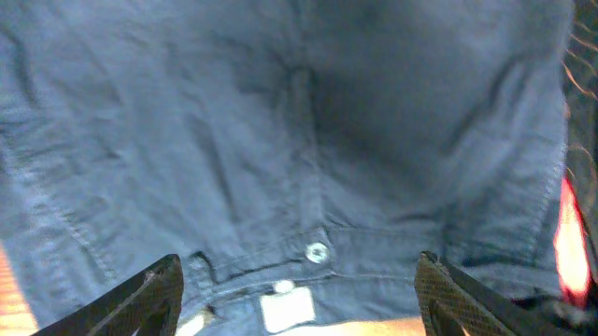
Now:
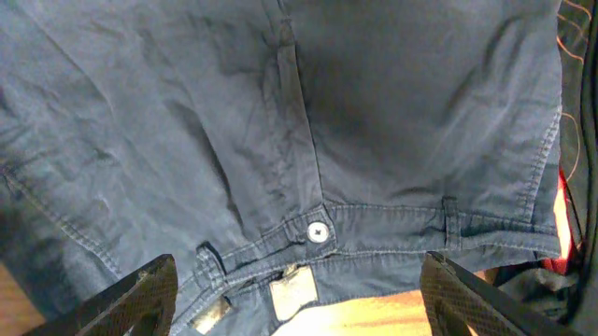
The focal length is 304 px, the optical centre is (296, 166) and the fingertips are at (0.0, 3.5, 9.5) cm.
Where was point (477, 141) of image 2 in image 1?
[481, 172]
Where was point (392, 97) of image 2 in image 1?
[401, 123]
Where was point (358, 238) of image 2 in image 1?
[358, 261]
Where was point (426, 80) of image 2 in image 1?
[434, 110]
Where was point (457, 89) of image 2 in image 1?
[463, 120]
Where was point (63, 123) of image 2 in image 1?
[80, 120]
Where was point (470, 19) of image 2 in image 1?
[477, 55]
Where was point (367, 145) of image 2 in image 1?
[373, 170]
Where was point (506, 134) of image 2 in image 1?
[510, 168]
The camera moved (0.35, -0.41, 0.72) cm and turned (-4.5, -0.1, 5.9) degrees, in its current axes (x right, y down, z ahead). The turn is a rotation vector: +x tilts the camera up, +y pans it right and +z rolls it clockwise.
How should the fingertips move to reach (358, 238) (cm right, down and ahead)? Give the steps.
In image 1: (358, 261)
Lens distortion: small
Without the rotation = (358, 261) rotated by (4.5, 0.1, -5.9) degrees = (365, 229)
Parallax in y = 229 − 238 = -9 px, too small to triangulate
Depth by eye ≈ 24.9 cm
Right of the camera = (x − centre x) × depth ÷ focal length = (358 − 296) × 24.9 ÷ 304 = 5.1 cm
Down from the camera = (y − centre y) × depth ÷ focal length = (238 − 166) × 24.9 ÷ 304 = 5.9 cm
From the fingertips = (right, down, depth) − fingertips = (5.1, 5.9, 24.9) − (0.0, 3.5, 9.5) = (5.1, 2.4, 15.4) cm
Between the fingers? no
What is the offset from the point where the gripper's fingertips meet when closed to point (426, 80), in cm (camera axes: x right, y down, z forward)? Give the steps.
In image 1: (434, 110)
Lens distortion: small
Without the rotation = (434, 110) rotated by (4.5, 0.1, -5.9) degrees = (430, 71)
Parallax in y = 71 − 80 = -9 px, too small to triangulate
Depth by eye ≈ 24.8 cm
Right of the camera = (x − centre x) × depth ÷ focal length = (426 − 296) × 24.8 ÷ 304 = 10.6 cm
Down from the camera = (y − centre y) × depth ÷ focal length = (80 − 166) × 24.8 ÷ 304 = -7.0 cm
From the fingertips = (right, down, depth) − fingertips = (10.6, -7.0, 24.8) − (0.0, 3.5, 9.5) = (10.6, -10.5, 15.3) cm
Between the fingers? no
